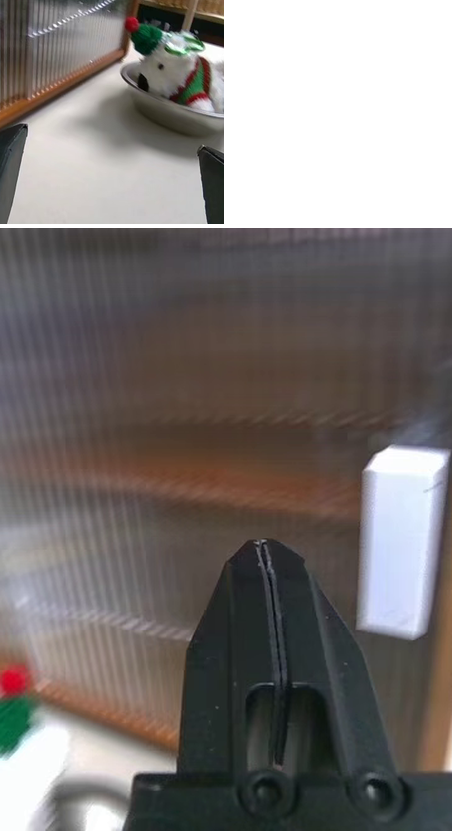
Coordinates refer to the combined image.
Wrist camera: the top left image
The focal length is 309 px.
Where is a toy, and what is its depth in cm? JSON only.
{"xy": [179, 75], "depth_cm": 32.5}
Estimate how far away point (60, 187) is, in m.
0.25
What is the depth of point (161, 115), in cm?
33.4
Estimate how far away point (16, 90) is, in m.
0.30
